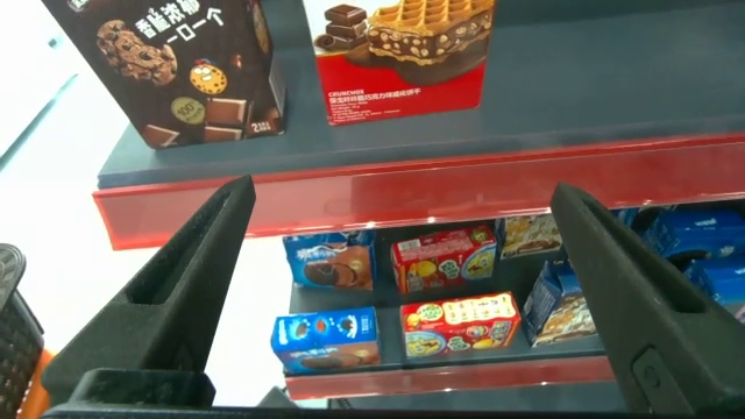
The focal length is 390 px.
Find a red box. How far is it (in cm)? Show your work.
Location: (459, 325)
Opposite edges: (404, 332), (519, 317)
Apparent size = √((519 - 404)² + (332 - 317)²) = 116 px
Real size ≈ 14.5 cm
Depth = focal length × real size / apparent size = 390 × 14.5 / 116 = 48.8 cm
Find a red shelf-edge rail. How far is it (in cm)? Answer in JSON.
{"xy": [679, 169], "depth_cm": 22.8}
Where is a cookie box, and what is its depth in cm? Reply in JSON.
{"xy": [177, 52], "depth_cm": 19.8}
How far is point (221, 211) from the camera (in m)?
0.10
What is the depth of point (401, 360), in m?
0.52
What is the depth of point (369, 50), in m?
0.21
